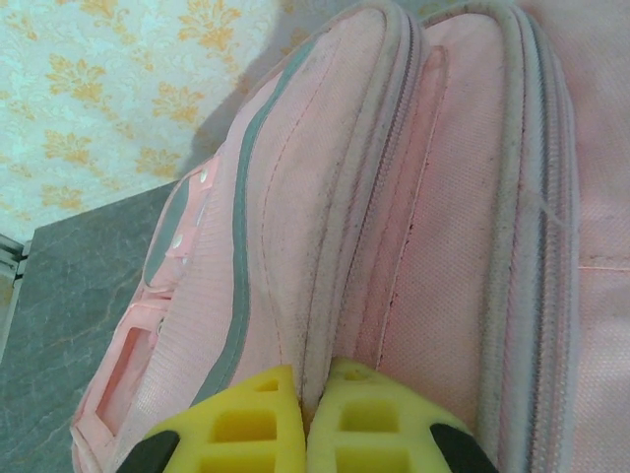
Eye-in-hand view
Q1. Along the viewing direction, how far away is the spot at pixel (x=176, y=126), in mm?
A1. 431 mm

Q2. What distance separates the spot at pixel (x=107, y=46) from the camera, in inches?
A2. 14 in

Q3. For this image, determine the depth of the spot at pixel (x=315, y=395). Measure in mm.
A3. 74 mm

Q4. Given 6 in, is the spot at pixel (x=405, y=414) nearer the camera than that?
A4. yes

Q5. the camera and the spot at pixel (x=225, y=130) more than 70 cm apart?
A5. no

